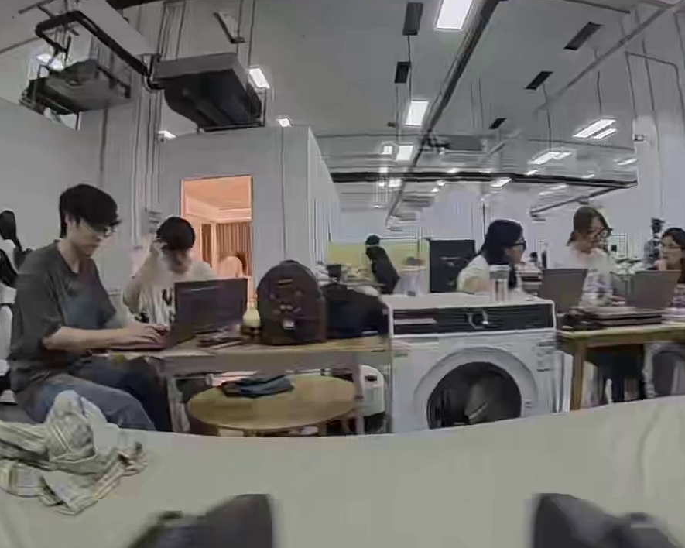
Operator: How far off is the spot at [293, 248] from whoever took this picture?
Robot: 6.33 m
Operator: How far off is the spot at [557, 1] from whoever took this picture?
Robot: 5.48 m
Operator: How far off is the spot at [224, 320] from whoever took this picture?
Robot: 1.63 m
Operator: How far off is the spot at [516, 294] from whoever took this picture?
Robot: 1.51 m
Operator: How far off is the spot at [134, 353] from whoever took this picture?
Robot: 1.39 m
